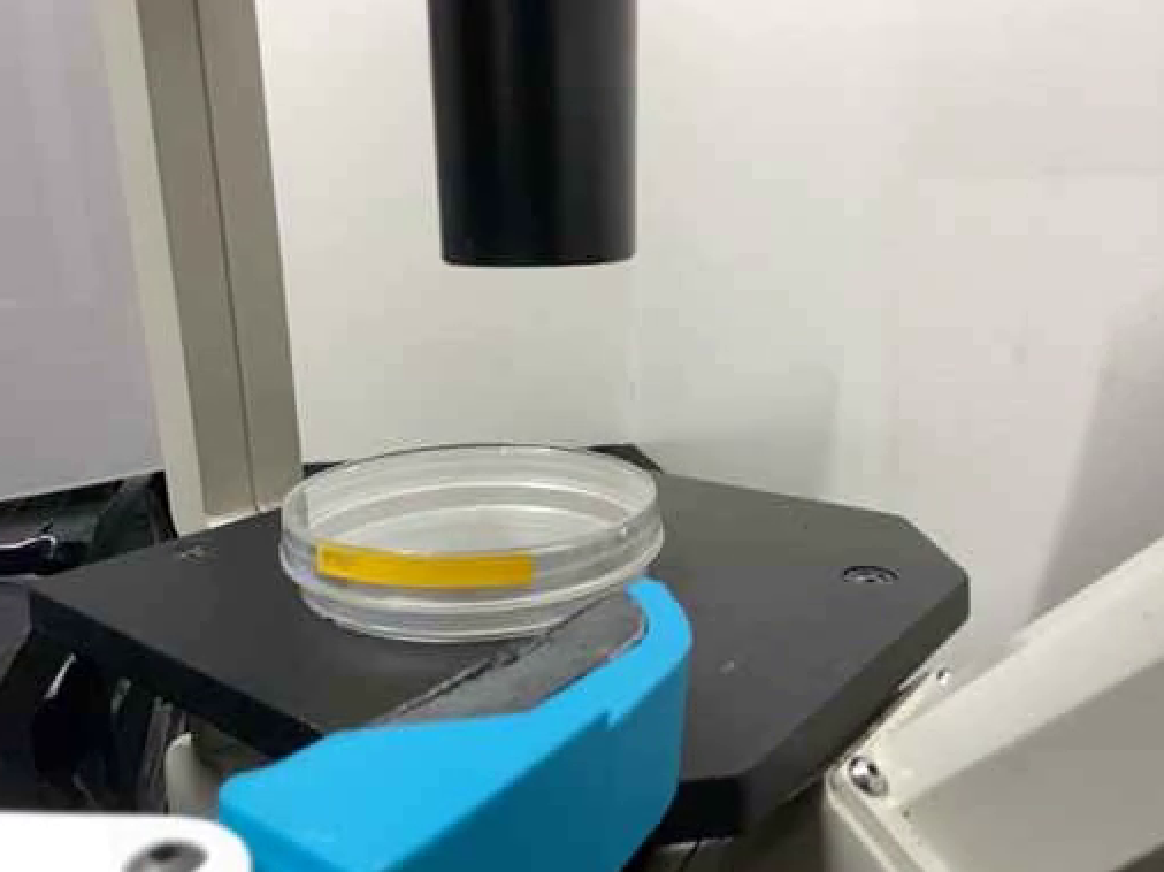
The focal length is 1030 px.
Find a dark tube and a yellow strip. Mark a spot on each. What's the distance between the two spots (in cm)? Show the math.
Dark tube: pixel (532, 127), depth ≈ 21.1 cm
Yellow strip: pixel (429, 569), depth ≈ 20.7 cm
Difference across the image ≈ 9.2 cm
Depth difference = 21.1 − 20.7 = 0.4 cm
Distance = √(difference across the image² + depth difference²) = √(9.2² + 0.4²) = 9.2 cm
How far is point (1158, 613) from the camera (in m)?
0.152
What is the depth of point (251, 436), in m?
0.331
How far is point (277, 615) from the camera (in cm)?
22.7
